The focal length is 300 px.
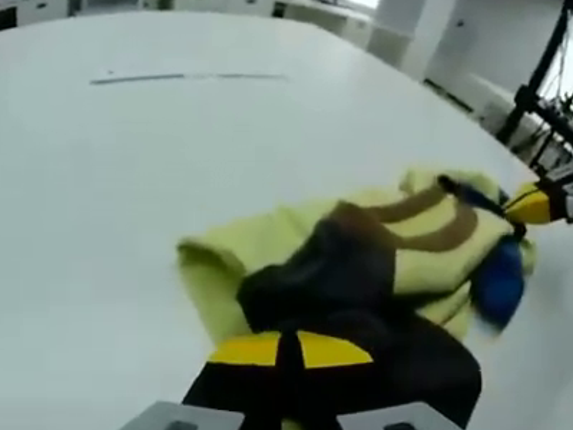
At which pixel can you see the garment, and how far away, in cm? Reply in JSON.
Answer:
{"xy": [390, 254], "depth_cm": 16.6}

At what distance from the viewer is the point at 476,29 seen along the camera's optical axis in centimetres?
315.8

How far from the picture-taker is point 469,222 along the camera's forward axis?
20.1 cm

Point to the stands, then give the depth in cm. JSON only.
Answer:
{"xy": [527, 98], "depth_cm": 58.1}

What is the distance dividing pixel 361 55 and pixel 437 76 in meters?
4.245

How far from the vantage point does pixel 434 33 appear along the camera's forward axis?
3.301 metres

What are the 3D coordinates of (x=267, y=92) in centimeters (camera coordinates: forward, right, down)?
(37.5, -2.5, -16.0)

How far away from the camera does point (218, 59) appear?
0.435 metres

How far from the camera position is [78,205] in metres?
0.174

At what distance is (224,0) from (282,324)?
8.028 ft

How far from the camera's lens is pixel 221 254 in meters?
0.159

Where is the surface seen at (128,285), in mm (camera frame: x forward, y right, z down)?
(148, -87, 39)

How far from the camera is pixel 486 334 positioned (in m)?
0.175

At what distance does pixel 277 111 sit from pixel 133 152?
17.5cm

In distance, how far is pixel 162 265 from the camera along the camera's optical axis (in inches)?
6.46

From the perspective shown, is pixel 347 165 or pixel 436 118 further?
pixel 436 118

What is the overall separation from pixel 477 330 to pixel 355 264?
119 mm

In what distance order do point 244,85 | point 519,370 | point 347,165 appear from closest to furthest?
point 519,370, point 347,165, point 244,85

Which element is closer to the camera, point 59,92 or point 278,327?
point 278,327
